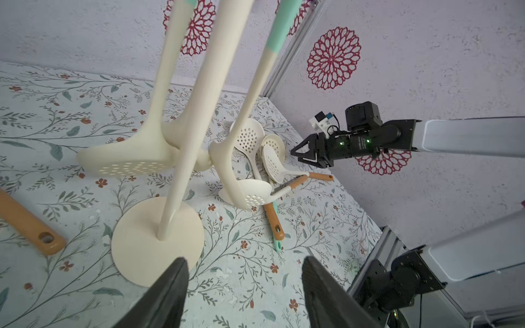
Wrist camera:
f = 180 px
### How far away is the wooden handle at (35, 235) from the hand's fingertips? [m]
~0.294 m

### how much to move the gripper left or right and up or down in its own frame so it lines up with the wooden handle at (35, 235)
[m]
left 0.262 m, down 0.088 m

